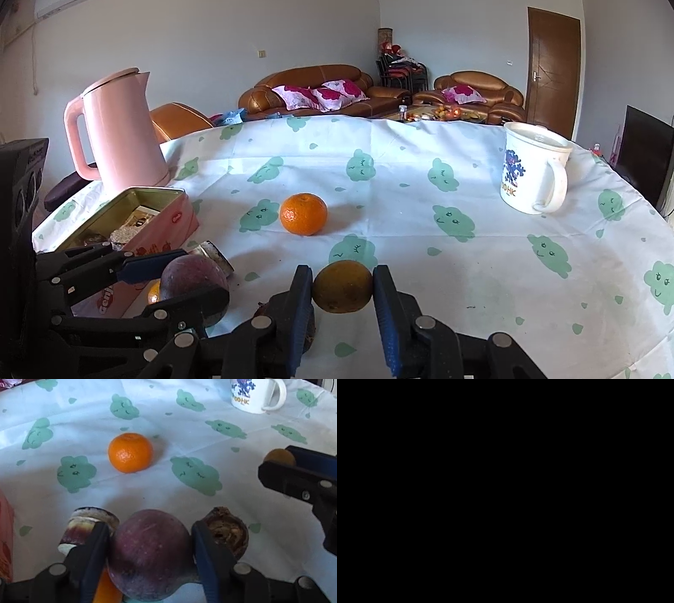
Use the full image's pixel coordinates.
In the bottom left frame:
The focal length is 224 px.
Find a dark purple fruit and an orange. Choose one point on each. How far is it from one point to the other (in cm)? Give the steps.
Dark purple fruit: at (149, 555), depth ≈ 9.4 cm
Orange: at (131, 453), depth ≈ 22.1 cm
Gap in the image plane ≈ 5.8 cm
Depth gap = 22.1 - 9.4 = 12.7 cm
Straight-line distance = sqrt(gap in the image plane^2 + depth gap^2) = sqrt(5.8^2 + 12.7^2) = 14.0 cm
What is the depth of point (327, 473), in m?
0.12
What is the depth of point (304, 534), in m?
0.16
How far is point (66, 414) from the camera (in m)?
0.33
